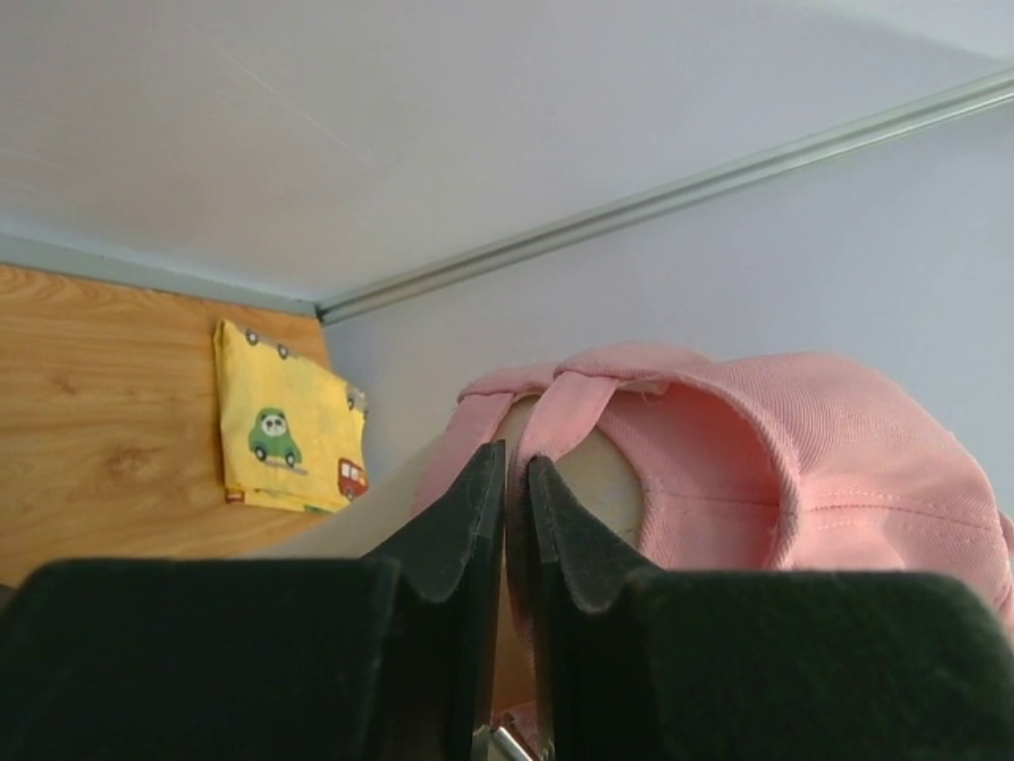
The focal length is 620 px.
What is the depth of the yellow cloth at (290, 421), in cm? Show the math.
Actual span ≈ 18.0 cm
Endpoints: (289, 351), (292, 509)
Span in pixels = √((292 − 289)² + (509 − 351)²) = 158 px
Depth = focal length × actual span ÷ span in pixels = 620 × 18.0 ÷ 158 = 70.6 cm
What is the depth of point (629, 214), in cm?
80.0
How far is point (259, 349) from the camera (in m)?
0.659
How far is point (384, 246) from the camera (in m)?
0.725
